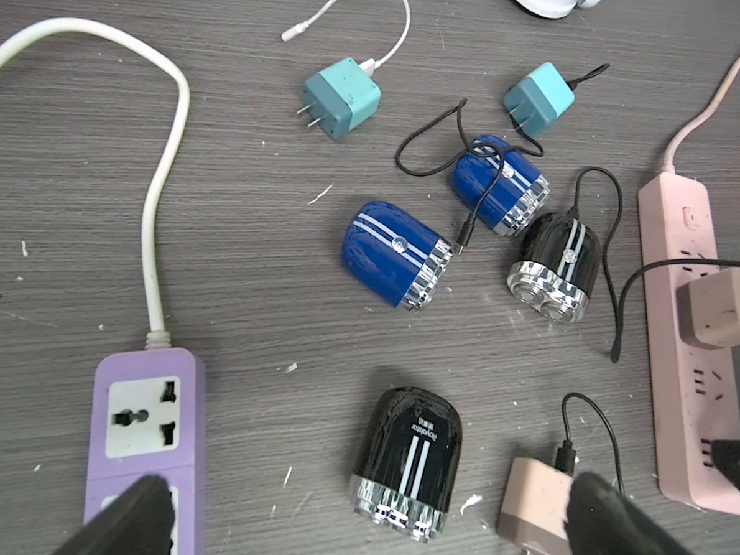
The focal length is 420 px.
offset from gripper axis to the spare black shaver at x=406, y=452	1 inch to the right; 4 inches down
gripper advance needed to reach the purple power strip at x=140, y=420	4 inches
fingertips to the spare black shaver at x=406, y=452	6 inches
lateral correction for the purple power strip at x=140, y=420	Left
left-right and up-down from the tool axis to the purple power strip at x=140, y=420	4 inches left, 3 inches down
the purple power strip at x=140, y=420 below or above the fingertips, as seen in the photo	Above
